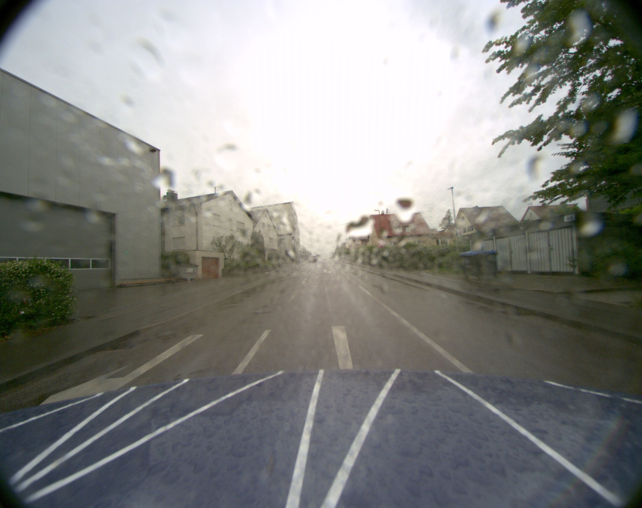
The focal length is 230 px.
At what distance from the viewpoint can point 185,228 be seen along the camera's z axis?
25.2 m

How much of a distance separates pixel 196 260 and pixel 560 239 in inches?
929

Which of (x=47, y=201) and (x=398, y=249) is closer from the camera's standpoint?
(x=47, y=201)

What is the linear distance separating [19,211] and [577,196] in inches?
905

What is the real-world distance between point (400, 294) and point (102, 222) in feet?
62.1

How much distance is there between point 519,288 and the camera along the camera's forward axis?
27.0ft

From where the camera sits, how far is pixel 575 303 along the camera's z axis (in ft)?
19.8

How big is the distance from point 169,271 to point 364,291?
16.7 meters

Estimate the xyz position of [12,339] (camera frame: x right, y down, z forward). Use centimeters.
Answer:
(-649, 174, 472)

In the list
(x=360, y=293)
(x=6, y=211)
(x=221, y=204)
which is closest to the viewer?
(x=360, y=293)

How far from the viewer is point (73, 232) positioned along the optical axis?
13.4 meters

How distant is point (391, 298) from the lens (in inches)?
326

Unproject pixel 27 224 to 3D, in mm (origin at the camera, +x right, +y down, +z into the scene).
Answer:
(-15289, -1642, 11689)

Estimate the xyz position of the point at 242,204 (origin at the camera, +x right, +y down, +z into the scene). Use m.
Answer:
(-11.28, -7.32, 31.85)

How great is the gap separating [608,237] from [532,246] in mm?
2015

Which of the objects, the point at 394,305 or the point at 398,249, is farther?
the point at 398,249

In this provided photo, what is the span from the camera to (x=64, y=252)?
13.0 meters

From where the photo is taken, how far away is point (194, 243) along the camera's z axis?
24.8m

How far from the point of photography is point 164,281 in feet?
55.7

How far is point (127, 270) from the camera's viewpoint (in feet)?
51.6

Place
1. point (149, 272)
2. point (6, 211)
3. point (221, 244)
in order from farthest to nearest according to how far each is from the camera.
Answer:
point (221, 244)
point (149, 272)
point (6, 211)

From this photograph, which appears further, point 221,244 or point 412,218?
point 412,218

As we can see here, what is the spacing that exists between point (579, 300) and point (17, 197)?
2318cm
